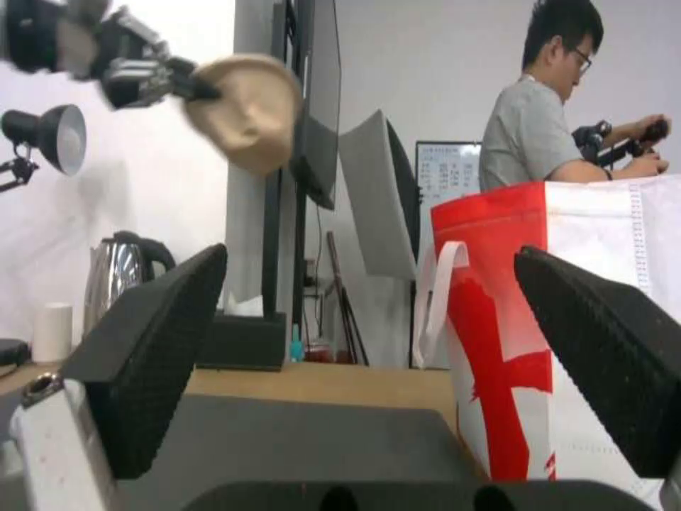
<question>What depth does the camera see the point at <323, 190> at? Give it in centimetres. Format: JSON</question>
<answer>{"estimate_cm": 122.1}</answer>
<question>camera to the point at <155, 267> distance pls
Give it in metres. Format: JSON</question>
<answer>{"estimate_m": 0.899}</answer>
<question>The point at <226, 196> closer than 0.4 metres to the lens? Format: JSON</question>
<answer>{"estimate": false}</answer>
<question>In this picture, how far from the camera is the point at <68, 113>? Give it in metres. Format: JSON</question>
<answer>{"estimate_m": 0.758}</answer>
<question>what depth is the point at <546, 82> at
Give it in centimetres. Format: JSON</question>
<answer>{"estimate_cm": 121.0}</answer>
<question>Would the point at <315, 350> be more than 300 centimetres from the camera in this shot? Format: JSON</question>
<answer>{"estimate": false}</answer>
